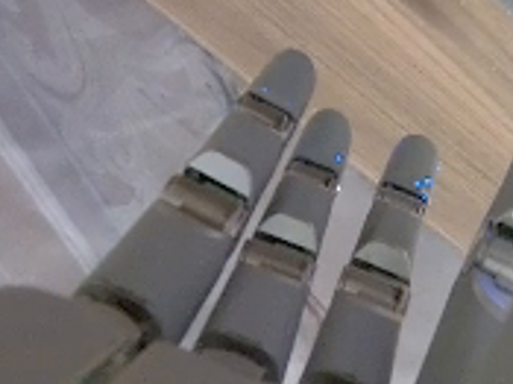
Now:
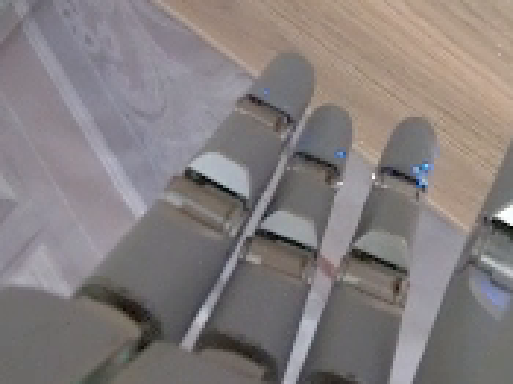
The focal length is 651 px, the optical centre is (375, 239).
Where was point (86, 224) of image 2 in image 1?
out of view
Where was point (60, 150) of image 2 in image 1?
out of view
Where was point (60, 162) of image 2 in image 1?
out of view
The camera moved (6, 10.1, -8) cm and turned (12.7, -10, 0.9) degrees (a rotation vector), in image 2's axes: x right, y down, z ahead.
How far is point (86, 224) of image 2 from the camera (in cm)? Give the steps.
In image 1: out of view, so can't triangulate
Depth ≈ 47.7 cm
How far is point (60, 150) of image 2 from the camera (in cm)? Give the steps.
In image 1: out of view, so can't triangulate
Depth ≈ 49.4 cm
